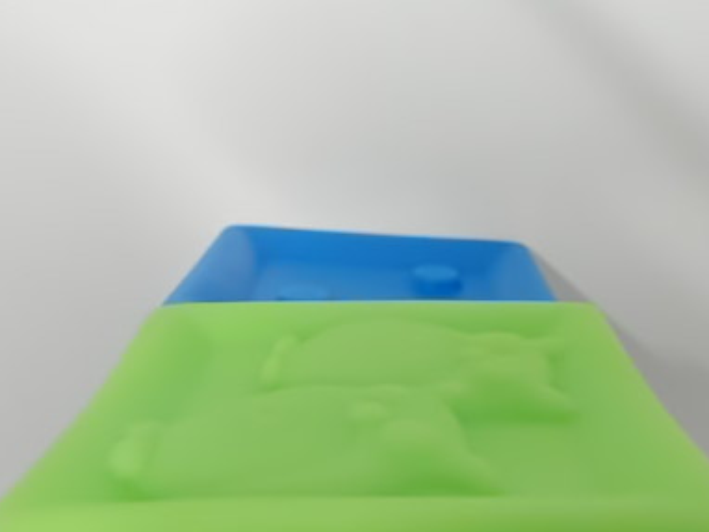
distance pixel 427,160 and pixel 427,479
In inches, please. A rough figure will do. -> roughly 4 inches
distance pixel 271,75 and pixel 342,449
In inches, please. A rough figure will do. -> roughly 4 inches
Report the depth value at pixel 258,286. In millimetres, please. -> roughly 134 millimetres
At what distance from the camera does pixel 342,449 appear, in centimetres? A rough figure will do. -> roughly 8 centimetres
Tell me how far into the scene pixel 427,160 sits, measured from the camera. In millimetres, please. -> roughly 157 millimetres
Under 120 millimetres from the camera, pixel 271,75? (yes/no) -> no
